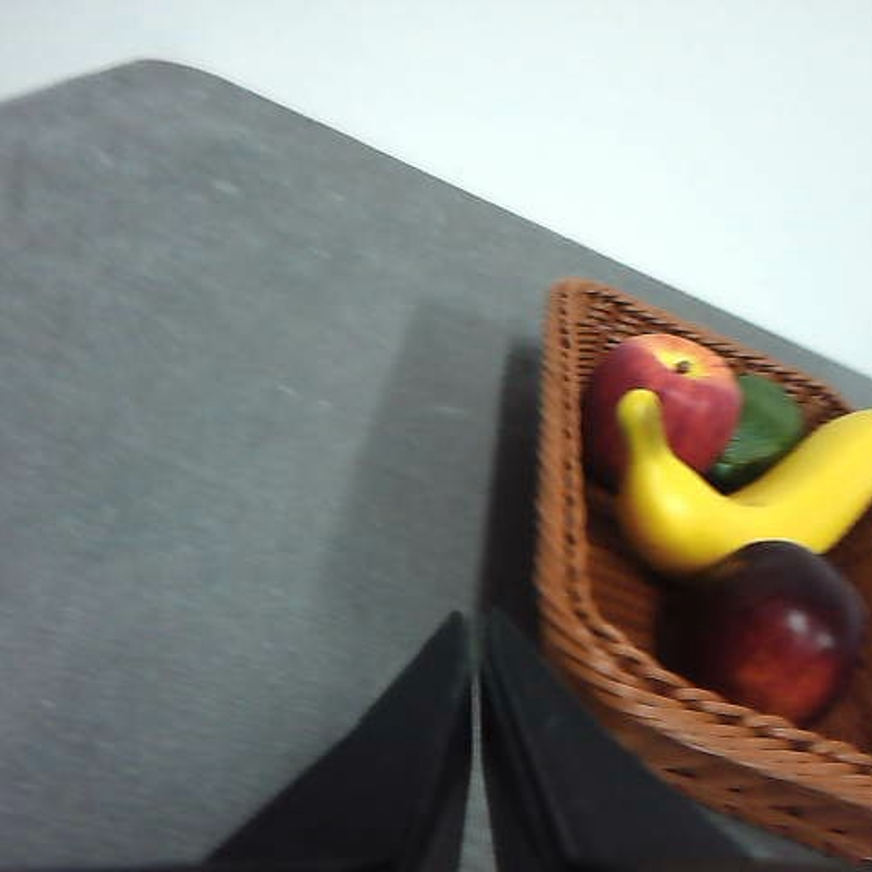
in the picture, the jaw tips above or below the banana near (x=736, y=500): Below
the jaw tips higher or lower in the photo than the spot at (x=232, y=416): Lower
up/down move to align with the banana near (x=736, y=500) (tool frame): Down: 0.08 metres
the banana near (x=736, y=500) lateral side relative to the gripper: Right
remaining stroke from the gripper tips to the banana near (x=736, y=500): 0.22 metres
